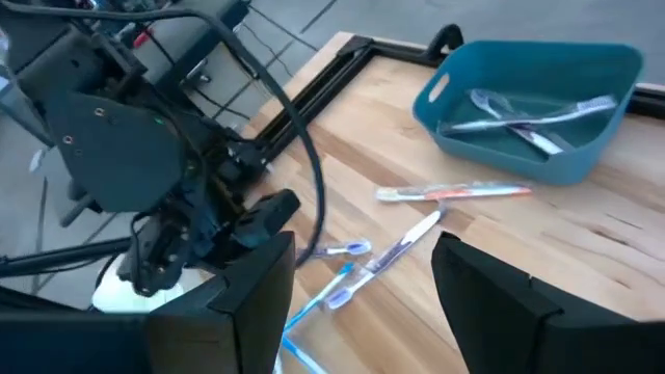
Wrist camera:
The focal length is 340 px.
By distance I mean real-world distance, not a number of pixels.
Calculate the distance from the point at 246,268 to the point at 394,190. Approximately 402 millimetres.
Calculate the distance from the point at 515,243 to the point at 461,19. Approximately 2011 millimetres.
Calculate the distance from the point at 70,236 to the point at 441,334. Approximately 3259 millimetres.
